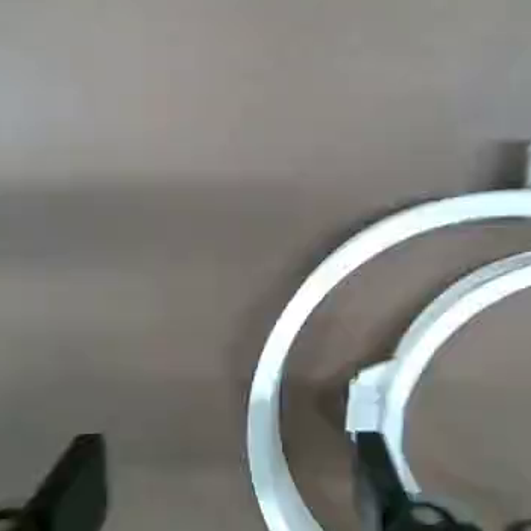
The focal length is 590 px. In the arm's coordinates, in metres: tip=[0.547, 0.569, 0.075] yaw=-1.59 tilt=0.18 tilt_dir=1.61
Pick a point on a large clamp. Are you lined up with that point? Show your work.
Large clamp: pixel (267, 392)
Going straight down, the gripper lands at: (260, 393)
Gap right in the picture: about 0.002 m
Gap up in the picture: about 0.000 m
Picture right, in the arm's axes = (cos(yaw), sin(yaw)) = (cos(-1.59), sin(-1.59)) = (-0.019, -1.000)
Picture up, in the arm's axes = (-sin(yaw), cos(yaw)) = (1.000, -0.019)
Move = gap right * picture right + gap up * picture up = 0.002 * (-0.019, -1.000) + 0.000 * (1.000, -0.019) = (0.000, -0.002) m
Target = tip + move = (0.547, 0.569) + (0.000, -0.002) = (0.547, 0.567) m
Length of the move = sqrt(0.000^2 + (-0.002)^2) = 0.002 m
Lined up (within 0.02 m)? 0.002 < 0.02, so yes
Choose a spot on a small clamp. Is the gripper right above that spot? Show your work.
Small clamp: pixel (475, 295)
Going straight down, the gripper lands at: (260, 393)
Gap right in the picture: about 0.065 m
Gap up in the picture: about 0.034 m
Picture right, in the arm's axes = (cos(yaw), sin(yaw)) = (cos(-1.59), sin(-1.59)) = (-0.019, -1.000)
Picture up, in the arm's axes = (-sin(yaw), cos(yaw)) = (1.000, -0.019)
Move = gap right * picture right + gap up * picture up = 0.065 * (-0.019, -1.000) + 0.034 * (1.000, -0.019) = (0.033, -0.066) m
Target = tip + move = (0.547, 0.569) + (0.033, -0.066) = (0.580, 0.503) m
Length of the move = sqrt(0.033^2 + (-0.066)^2) = 0.074 m
Lined up (within 0.02 m)? 0.074 >= 0.02, so no
